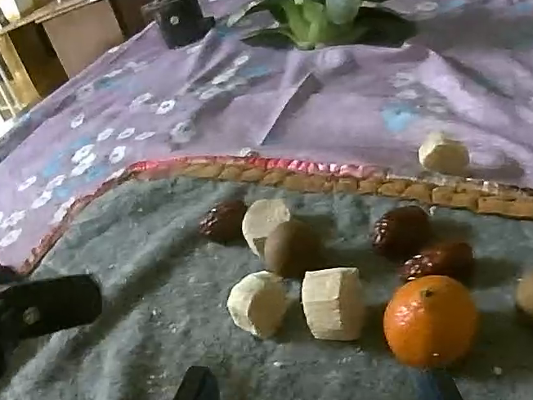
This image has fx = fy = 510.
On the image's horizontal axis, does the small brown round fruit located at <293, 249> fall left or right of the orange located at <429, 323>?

left

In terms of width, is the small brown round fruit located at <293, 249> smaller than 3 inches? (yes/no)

yes

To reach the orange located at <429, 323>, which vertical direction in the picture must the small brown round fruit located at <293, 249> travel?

down

